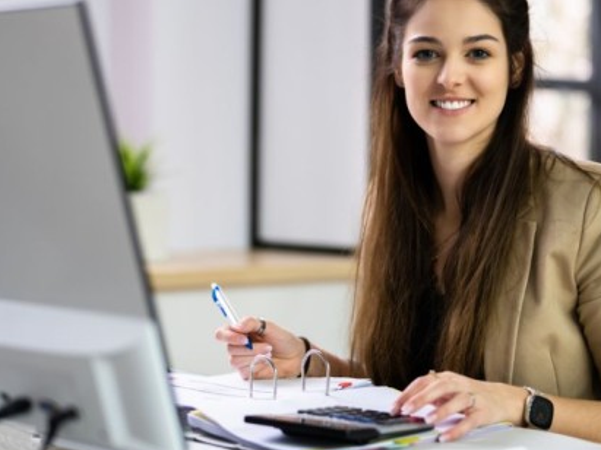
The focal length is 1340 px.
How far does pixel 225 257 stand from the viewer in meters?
3.69

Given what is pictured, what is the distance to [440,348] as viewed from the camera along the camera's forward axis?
1.77 m

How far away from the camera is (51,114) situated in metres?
0.95

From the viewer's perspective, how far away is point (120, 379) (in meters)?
0.98

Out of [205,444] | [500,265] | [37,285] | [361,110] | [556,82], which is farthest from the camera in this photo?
[361,110]

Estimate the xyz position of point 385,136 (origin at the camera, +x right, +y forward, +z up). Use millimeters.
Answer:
(125, 1970, 130)

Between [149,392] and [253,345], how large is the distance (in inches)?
28.7

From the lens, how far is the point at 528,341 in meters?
1.69

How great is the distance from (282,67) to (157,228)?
2.09 feet

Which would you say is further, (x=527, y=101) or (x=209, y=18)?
(x=209, y=18)

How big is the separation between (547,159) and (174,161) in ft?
6.95

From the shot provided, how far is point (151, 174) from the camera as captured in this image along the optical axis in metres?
3.45

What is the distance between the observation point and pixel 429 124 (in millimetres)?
1844

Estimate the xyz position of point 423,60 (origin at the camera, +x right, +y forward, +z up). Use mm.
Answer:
(172, 1872, 230)

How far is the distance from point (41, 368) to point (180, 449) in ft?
0.43

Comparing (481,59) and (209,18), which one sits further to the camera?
(209,18)

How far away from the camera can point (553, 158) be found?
5.97 ft

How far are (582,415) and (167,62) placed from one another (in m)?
2.45

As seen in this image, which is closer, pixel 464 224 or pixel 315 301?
pixel 464 224

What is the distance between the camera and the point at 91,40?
2.97 feet

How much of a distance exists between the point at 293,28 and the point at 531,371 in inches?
89.0

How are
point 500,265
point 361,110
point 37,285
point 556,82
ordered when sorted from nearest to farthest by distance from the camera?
point 37,285 → point 500,265 → point 556,82 → point 361,110

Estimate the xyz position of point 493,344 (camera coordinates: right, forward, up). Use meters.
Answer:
(0.25, 1.71, -0.15)
